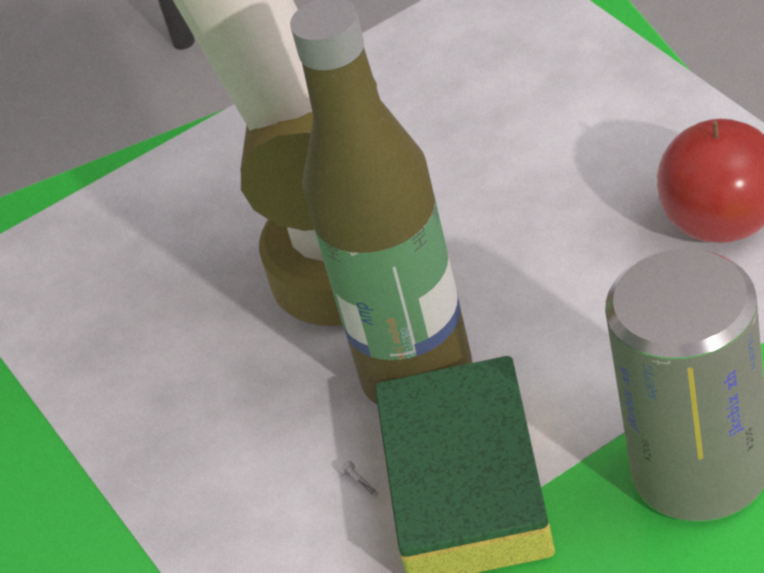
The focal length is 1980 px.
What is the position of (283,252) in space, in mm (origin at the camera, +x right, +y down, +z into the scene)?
(-53, -18, 1064)

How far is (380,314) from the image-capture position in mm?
963

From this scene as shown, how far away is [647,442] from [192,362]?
0.919 ft

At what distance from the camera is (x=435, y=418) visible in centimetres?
96.8

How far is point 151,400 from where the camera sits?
105.4 centimetres

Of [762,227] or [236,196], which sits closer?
[762,227]

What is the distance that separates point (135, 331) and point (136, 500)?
121 mm

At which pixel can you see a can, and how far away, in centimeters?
[689, 382], 85.7 centimeters

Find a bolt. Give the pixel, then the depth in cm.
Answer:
[351,471], 98.6 cm

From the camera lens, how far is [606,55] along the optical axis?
1.18 metres

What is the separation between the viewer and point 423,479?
37.09 inches

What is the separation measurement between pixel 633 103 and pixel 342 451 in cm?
29.1

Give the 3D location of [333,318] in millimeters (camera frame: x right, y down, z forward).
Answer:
(-26, 17, 1057)

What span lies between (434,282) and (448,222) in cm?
14.9

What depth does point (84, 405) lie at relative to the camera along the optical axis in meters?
1.06

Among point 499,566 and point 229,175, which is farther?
point 229,175

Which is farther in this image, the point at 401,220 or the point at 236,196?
the point at 236,196

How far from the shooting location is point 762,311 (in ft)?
3.33

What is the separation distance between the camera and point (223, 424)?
1.03 m
